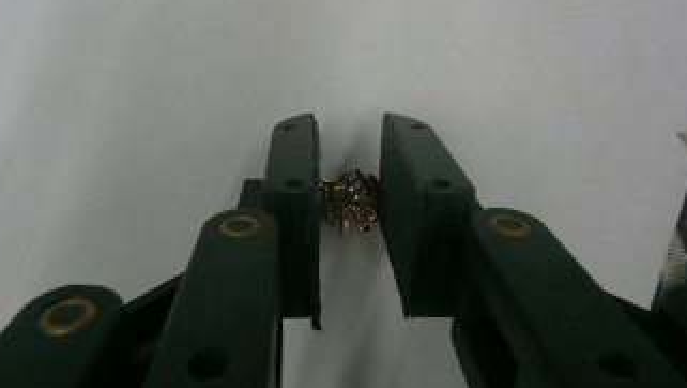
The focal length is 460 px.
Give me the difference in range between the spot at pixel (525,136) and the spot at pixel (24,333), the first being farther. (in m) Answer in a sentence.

The additional distance from the camera to the spot at pixel (525,136), beyond the spot at pixel (24,333), is 0.060 m.

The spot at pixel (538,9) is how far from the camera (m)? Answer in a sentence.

From where the picture was taken, the spot at pixel (538,9) is about 0.116 m away.

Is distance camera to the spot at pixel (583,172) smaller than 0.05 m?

no

